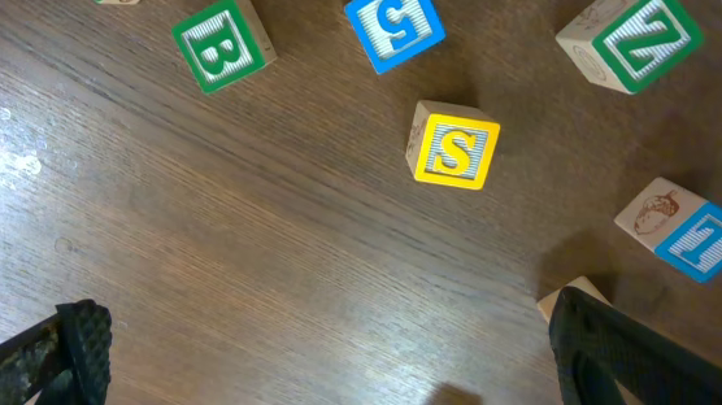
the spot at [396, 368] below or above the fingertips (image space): below
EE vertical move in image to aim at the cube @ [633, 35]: up
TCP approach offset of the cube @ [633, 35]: 9 centimeters
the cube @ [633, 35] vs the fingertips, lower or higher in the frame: higher
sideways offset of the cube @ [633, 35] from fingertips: right: 12 centimeters
